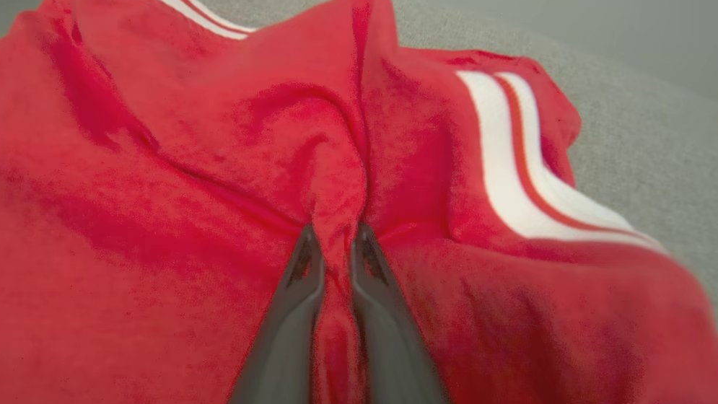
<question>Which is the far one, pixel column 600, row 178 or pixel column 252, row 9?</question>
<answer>Pixel column 252, row 9.</answer>
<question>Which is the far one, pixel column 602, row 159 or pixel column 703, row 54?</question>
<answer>Pixel column 703, row 54.</answer>
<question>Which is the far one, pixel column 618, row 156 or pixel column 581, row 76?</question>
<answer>Pixel column 581, row 76.</answer>
